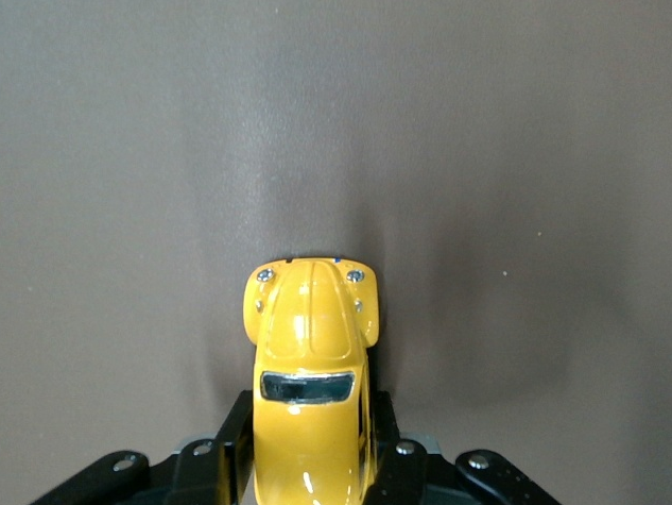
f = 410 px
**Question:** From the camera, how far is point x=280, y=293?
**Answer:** ~5.3 inches.

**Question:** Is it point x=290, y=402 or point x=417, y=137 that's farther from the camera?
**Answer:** Point x=417, y=137.

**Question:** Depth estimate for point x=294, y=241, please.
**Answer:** ~6.2 inches.

